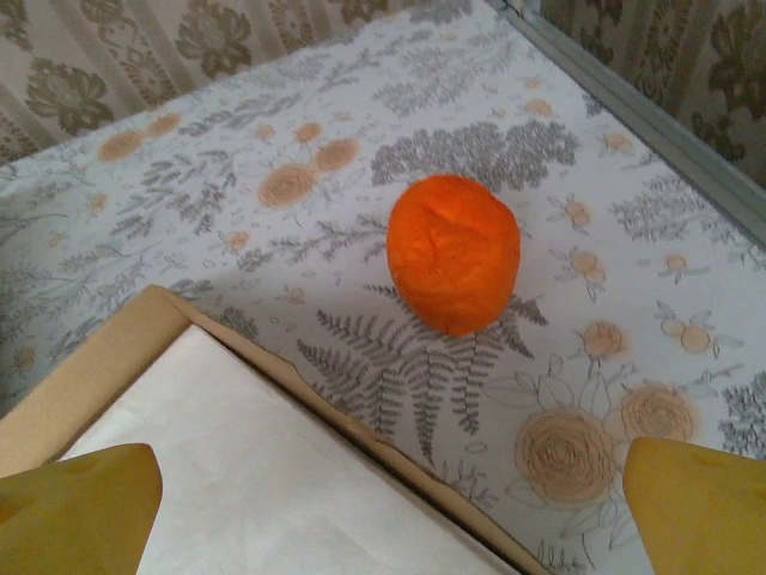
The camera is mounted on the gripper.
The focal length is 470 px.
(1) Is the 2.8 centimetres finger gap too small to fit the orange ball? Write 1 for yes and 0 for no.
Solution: 1
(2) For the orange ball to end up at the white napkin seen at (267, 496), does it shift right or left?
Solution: Left
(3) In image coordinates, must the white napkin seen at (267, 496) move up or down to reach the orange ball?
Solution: Up
